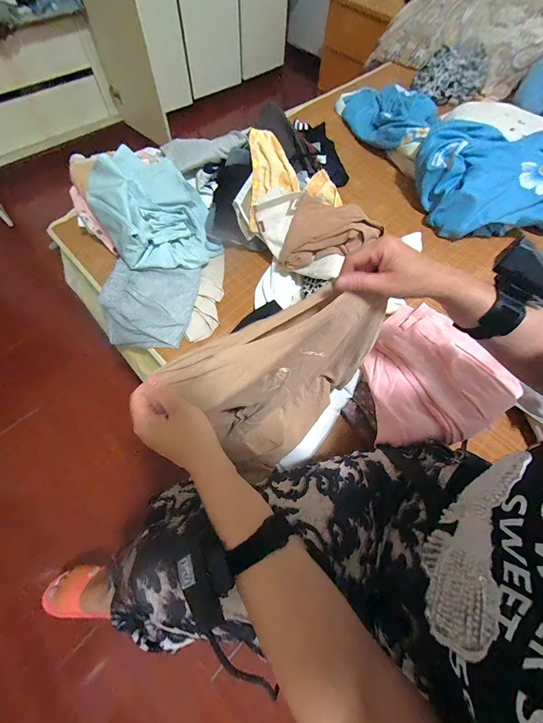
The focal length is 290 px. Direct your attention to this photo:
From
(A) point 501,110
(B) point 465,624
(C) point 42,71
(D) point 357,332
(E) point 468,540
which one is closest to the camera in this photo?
(B) point 465,624

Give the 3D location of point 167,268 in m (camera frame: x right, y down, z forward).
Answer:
(-0.234, -0.209, 0.641)

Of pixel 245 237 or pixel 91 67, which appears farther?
pixel 91 67

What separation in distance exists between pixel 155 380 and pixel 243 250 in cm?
52.0

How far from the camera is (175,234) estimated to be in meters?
0.653

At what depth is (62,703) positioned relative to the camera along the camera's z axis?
0.749 m

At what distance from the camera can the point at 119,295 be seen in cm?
62.5

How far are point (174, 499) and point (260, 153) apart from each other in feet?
2.275

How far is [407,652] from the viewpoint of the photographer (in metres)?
0.278

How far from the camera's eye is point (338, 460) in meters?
0.414

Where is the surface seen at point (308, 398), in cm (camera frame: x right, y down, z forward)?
(6.7, 6.6, 51.5)

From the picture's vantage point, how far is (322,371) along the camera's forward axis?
0.504m

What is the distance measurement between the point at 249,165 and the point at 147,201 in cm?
24.0

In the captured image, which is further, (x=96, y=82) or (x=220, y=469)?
(x=96, y=82)

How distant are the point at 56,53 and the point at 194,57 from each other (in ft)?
2.975

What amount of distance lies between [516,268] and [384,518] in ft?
1.047

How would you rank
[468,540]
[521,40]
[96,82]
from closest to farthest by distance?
[468,540], [521,40], [96,82]

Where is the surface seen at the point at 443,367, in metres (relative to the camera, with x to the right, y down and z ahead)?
(0.296, 0.010, 0.492)

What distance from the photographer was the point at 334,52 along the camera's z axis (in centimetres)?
153.2

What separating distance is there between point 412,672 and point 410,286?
0.388 m

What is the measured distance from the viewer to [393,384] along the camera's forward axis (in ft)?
1.595

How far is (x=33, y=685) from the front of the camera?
0.753m

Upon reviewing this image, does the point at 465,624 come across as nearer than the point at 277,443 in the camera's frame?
Yes
